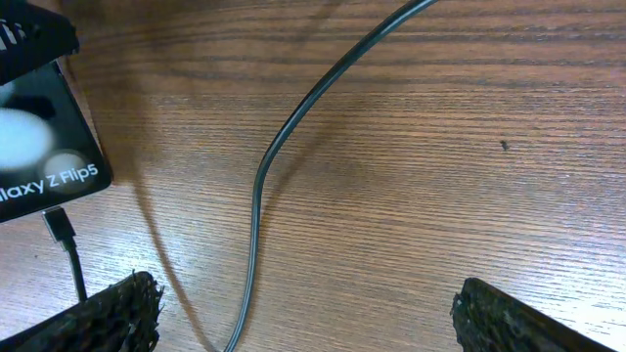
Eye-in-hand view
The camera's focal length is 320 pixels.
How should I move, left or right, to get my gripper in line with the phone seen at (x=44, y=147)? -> left
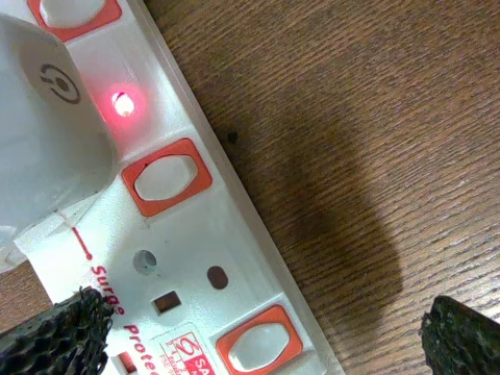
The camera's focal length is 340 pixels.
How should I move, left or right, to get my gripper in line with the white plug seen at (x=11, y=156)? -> left
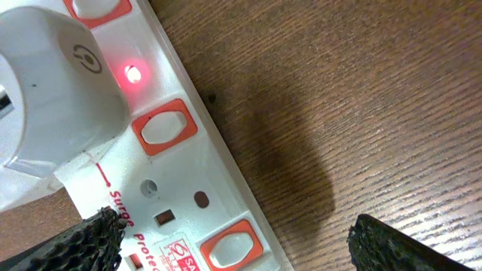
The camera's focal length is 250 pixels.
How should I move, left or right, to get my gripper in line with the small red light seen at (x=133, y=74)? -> left
